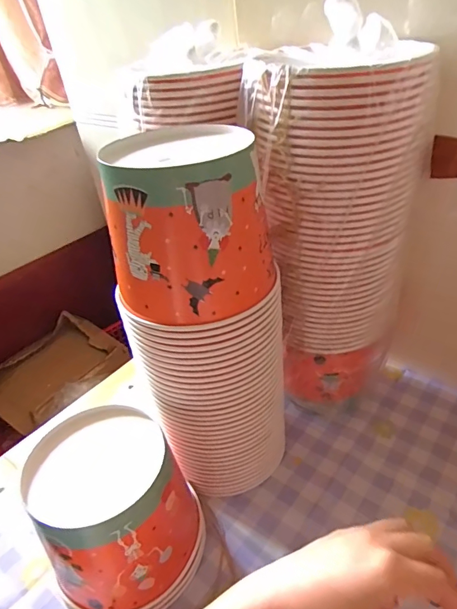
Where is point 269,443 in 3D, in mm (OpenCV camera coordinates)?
(51, 175, 523)

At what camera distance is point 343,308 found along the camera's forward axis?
18.51 inches

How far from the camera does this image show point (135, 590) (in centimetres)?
38.6

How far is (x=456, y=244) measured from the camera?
1.023 meters

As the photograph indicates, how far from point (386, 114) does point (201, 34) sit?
0.236m

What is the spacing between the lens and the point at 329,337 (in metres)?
0.495

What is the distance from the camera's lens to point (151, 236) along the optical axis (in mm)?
340

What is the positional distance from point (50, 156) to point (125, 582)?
1003 millimetres

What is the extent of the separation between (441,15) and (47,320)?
1.132 m

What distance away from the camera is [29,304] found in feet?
3.525

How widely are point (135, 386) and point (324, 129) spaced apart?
1.583ft

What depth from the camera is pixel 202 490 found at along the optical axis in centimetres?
49.7

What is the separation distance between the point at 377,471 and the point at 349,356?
148 mm

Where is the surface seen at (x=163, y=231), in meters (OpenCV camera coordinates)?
(-0.050, -0.057, 0.332)

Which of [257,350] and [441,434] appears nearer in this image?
[257,350]

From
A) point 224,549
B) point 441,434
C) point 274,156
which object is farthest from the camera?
point 441,434

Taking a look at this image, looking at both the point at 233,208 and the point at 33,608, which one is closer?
the point at 233,208

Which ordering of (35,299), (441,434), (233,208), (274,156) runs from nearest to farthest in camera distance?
1. (233,208)
2. (274,156)
3. (441,434)
4. (35,299)

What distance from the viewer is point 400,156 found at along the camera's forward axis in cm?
38.3

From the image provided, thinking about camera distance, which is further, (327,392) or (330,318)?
(327,392)

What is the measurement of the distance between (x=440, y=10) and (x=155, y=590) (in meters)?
1.053

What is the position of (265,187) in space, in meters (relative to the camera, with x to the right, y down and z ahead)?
(0.037, -0.118, 0.429)

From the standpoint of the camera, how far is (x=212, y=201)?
0.327 meters
